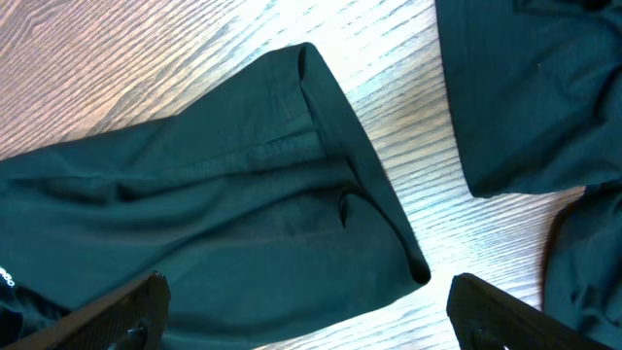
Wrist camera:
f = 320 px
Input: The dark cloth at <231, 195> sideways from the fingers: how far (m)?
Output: Looks like 0.067 meters left.
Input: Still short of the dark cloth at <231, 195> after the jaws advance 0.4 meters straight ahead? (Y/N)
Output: N
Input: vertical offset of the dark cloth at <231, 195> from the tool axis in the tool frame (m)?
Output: Go 0.060 meters down.
